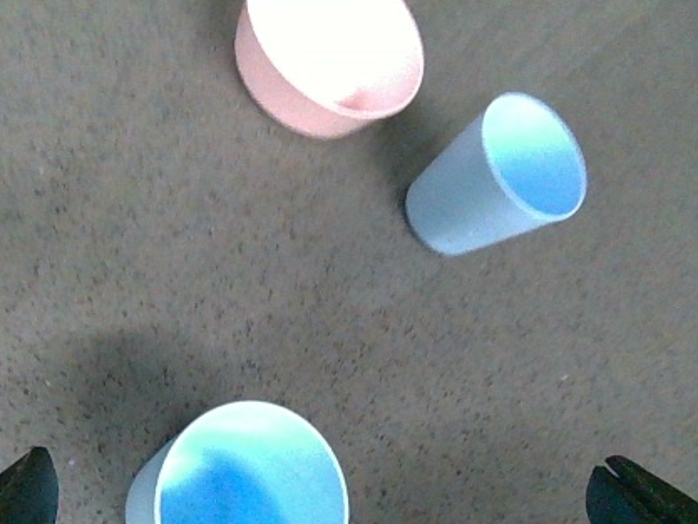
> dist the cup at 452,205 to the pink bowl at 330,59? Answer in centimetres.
around 12.9 centimetres
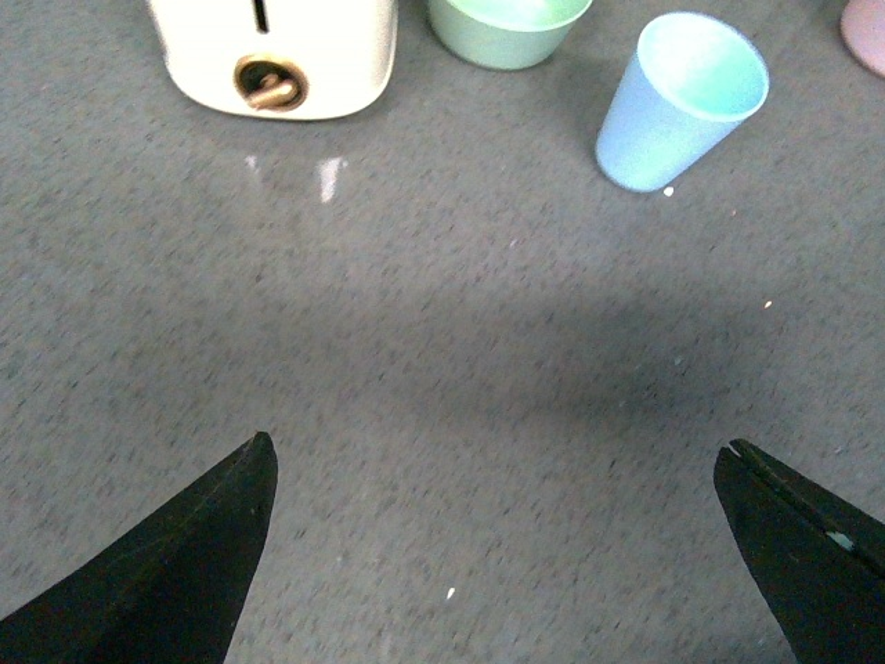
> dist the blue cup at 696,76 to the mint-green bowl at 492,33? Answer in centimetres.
around 12.7 centimetres
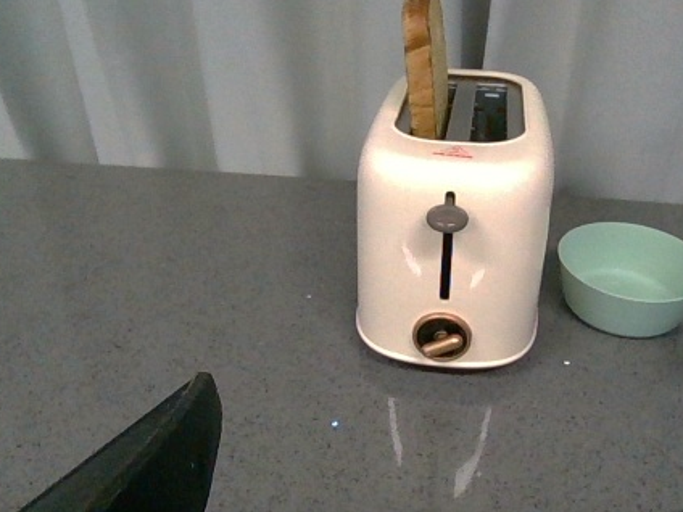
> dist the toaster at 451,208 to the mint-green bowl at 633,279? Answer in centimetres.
around 27.1 centimetres
